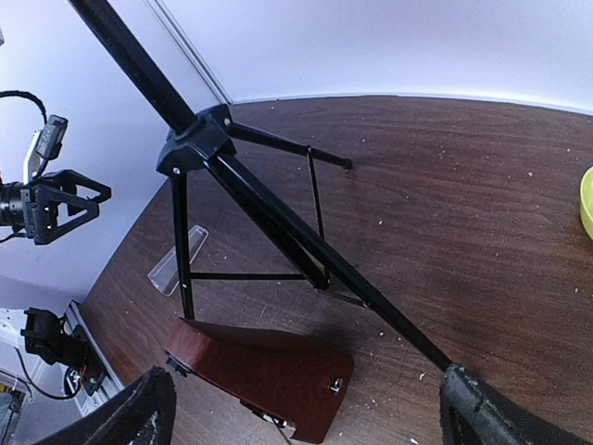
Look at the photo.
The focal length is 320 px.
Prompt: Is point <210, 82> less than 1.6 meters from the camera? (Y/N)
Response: Y

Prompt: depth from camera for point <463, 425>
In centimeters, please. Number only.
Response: 7.4

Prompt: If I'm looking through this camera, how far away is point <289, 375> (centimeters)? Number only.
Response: 23.0

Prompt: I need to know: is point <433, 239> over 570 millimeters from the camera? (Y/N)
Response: N

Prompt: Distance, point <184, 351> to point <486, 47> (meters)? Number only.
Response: 0.567

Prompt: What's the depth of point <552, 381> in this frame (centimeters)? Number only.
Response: 21.0

